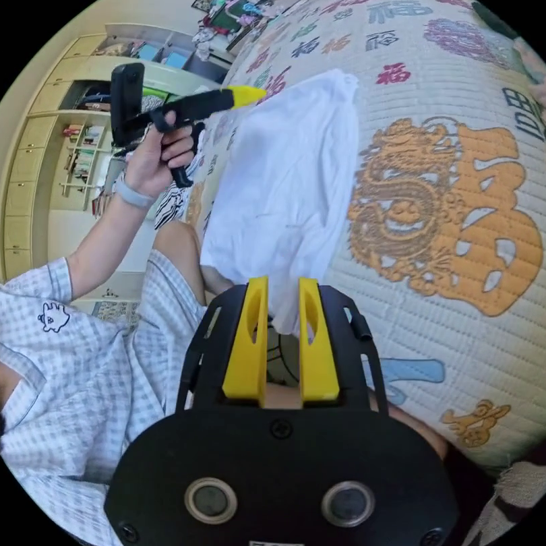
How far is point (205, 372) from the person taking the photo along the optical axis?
0.064m

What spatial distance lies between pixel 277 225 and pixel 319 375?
19.3cm

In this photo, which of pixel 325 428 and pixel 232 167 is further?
pixel 232 167

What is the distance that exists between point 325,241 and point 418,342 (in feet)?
0.403

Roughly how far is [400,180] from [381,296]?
3.87 inches

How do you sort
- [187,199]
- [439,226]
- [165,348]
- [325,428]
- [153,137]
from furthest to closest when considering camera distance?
[187,199]
[165,348]
[153,137]
[439,226]
[325,428]

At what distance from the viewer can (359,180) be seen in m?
0.155

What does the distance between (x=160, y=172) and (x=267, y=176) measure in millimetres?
164

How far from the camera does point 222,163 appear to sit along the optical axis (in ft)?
1.386

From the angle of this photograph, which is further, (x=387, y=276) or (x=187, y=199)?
(x=187, y=199)

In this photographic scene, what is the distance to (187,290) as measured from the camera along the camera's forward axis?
1.533 feet

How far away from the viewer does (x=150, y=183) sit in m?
0.236

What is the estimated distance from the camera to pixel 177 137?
0.207 m

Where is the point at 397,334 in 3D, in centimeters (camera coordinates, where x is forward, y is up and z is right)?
(11.9, -4.6, 9.4)

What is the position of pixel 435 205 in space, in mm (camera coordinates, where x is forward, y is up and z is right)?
(103, 52, 119)

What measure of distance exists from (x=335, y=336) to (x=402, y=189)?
0.434 feet

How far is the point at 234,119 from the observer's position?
41.3cm

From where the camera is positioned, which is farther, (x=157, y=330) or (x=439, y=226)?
(x=157, y=330)

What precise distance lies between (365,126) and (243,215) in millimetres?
199

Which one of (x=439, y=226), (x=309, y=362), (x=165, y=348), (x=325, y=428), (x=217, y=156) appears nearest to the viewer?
(x=325, y=428)

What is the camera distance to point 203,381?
60 millimetres

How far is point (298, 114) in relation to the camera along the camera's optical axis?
218mm

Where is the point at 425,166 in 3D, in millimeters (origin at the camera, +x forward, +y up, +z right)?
(105, 87, 118)
